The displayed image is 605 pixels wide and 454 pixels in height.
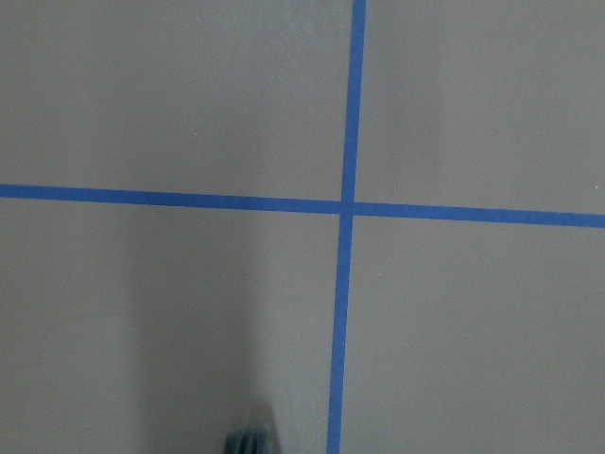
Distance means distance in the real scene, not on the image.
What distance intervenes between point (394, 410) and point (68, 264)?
27.1 cm

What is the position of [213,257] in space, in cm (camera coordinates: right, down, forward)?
(-6.8, 2.4, 32.9)

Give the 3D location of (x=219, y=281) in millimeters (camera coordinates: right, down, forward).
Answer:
(-63, 42, 329)

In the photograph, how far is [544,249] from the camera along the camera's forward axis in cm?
32.7

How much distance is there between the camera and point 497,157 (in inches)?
12.75

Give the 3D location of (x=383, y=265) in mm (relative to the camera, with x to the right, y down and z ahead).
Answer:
(60, 30, 328)

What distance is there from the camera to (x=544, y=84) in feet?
1.054

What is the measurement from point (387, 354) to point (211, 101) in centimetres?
23.0

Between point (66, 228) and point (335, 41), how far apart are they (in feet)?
0.798

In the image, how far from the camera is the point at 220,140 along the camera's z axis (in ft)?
1.064

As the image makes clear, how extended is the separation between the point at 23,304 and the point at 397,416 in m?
0.297

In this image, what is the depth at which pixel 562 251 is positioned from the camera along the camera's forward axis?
0.327 m

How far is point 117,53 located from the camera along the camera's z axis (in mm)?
321

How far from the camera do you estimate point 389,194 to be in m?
0.325

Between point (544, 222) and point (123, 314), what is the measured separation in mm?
323

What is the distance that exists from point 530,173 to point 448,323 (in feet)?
0.419

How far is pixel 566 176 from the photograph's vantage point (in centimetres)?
32.4

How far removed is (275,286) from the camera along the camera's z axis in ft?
1.080
